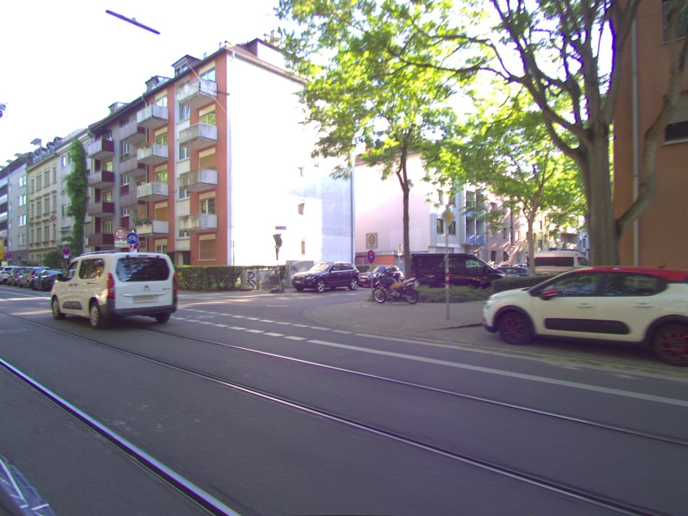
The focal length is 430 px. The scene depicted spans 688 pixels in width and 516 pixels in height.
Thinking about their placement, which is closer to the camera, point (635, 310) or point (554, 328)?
point (635, 310)

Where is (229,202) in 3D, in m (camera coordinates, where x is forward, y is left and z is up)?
(26.84, 7.17, 3.38)

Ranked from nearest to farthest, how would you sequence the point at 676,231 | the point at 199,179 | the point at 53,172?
the point at 676,231
the point at 199,179
the point at 53,172

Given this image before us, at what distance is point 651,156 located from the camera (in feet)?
34.5

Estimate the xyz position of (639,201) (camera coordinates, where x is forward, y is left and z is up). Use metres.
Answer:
(10.72, -7.39, 1.38)

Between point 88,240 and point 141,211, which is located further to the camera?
point 88,240

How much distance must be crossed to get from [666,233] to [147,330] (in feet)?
46.5

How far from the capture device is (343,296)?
22.8 m

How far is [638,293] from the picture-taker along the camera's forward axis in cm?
806

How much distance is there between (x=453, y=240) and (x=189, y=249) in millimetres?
25147

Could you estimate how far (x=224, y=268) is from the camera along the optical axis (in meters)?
23.3

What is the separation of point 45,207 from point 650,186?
63.0m

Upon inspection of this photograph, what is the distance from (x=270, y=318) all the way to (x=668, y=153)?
40.3ft

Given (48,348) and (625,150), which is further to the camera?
(625,150)

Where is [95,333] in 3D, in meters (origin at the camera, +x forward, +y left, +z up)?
(9.77, 5.64, -1.65)

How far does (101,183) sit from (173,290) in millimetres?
35016

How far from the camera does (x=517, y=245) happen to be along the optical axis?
182ft

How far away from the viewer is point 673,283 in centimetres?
667

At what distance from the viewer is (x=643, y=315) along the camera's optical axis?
6828 mm

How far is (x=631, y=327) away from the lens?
693 cm

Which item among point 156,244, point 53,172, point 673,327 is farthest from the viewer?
point 53,172

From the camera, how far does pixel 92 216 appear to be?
40.8 metres

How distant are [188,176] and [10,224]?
188 ft
